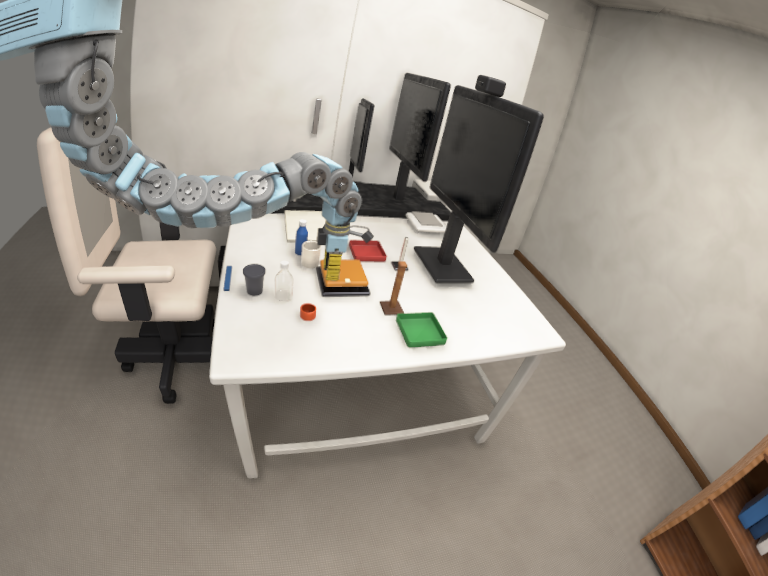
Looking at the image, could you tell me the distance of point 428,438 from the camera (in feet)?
5.39

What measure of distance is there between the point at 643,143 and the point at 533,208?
134.4cm

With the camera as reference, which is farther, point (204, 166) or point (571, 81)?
point (571, 81)

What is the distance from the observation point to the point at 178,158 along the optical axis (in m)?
1.68

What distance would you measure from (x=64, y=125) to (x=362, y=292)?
987 mm

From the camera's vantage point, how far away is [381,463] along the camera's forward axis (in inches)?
58.69

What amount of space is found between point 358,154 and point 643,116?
211.8 cm

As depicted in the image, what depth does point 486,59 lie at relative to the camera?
179.7 centimetres

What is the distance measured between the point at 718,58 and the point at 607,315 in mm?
2112

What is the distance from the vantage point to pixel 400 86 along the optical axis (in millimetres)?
1799

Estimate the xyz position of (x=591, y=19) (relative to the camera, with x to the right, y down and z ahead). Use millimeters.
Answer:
(1796, -2324, 2139)

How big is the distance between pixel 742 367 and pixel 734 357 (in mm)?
86

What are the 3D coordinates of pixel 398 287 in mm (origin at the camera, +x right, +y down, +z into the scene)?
(46, -2, 1136)

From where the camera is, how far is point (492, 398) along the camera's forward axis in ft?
5.26

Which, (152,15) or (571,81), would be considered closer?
(152,15)

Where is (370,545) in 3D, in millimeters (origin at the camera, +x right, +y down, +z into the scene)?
(-53, 1010, 1164)

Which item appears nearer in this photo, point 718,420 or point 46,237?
point 718,420

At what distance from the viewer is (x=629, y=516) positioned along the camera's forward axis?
4.344ft

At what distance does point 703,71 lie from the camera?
1385 mm

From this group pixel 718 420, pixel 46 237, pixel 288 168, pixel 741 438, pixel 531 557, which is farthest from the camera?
pixel 46 237

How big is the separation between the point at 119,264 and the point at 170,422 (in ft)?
2.52

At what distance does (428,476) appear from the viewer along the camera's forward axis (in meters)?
1.47

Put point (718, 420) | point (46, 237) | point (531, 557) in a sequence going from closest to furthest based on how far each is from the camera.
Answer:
point (531, 557), point (718, 420), point (46, 237)
